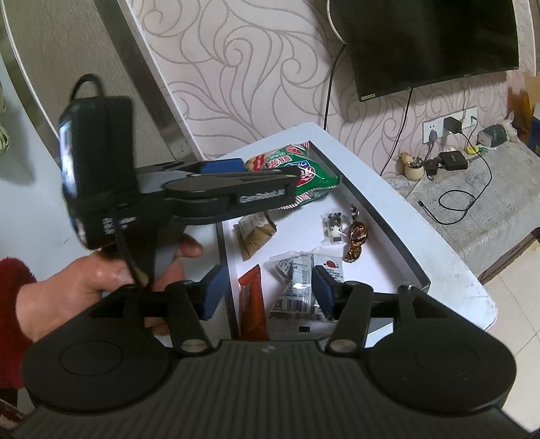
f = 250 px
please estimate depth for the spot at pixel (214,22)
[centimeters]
46.2 cm
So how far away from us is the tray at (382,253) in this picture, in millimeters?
242 mm
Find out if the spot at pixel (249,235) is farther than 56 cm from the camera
no
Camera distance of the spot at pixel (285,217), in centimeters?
33.4 cm
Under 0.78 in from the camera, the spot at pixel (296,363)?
no
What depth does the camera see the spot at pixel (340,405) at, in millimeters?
37 mm
